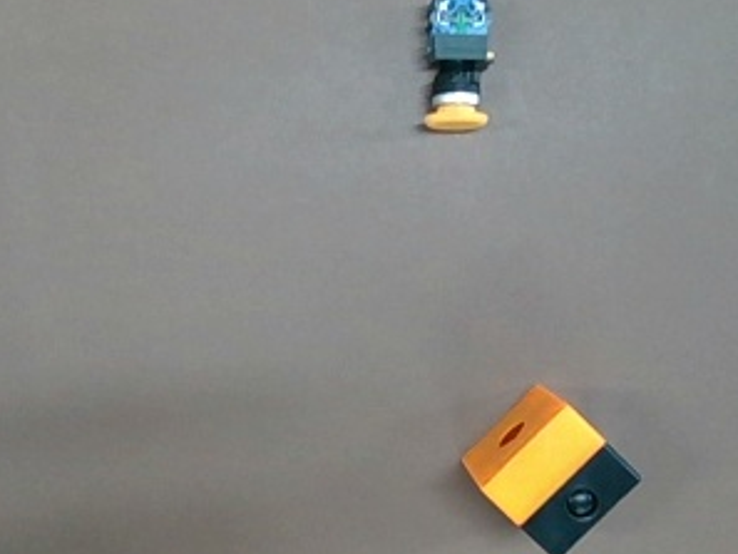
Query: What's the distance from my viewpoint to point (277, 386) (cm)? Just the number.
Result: 62.4
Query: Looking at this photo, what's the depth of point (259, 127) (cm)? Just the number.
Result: 61.2
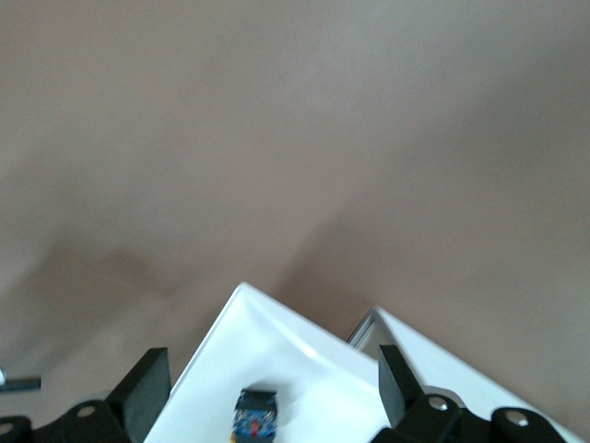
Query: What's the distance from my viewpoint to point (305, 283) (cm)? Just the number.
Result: 46.0
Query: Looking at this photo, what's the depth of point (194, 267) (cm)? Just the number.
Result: 45.3
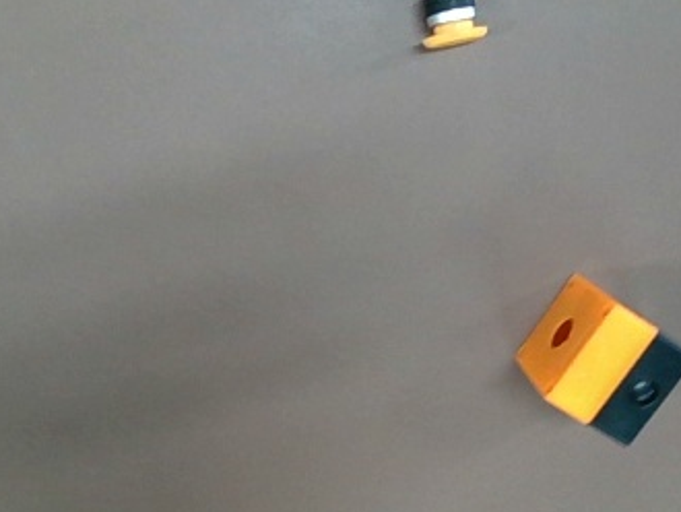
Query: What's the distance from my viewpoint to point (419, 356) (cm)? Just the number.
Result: 54.5
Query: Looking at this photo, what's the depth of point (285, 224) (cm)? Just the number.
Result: 51.8
